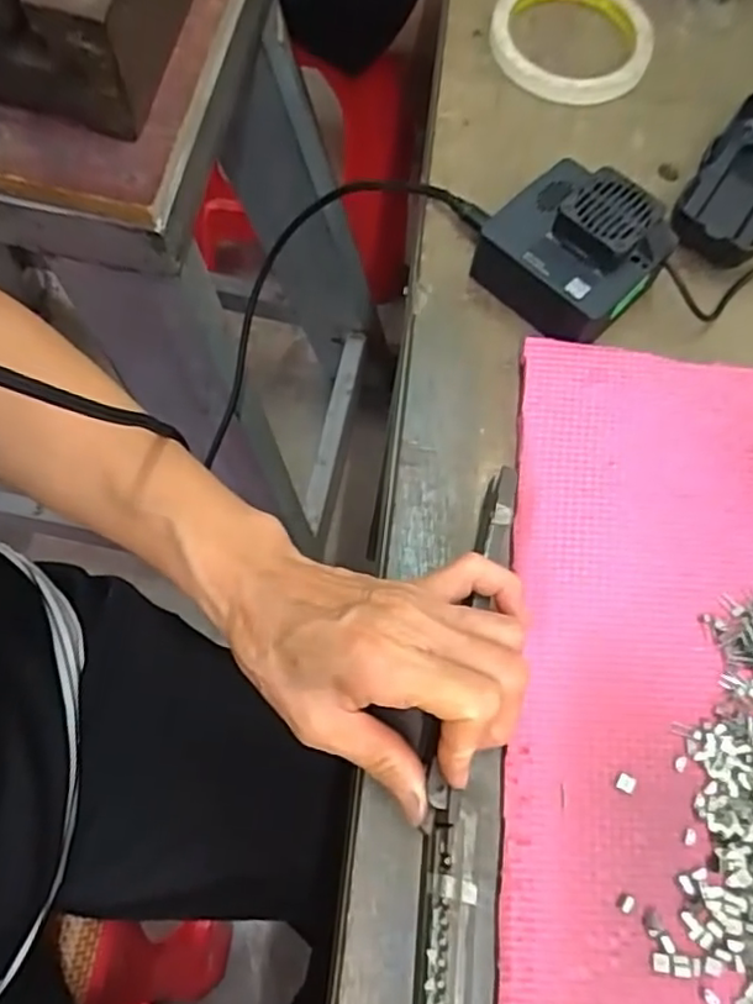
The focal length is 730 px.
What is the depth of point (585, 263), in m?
0.355
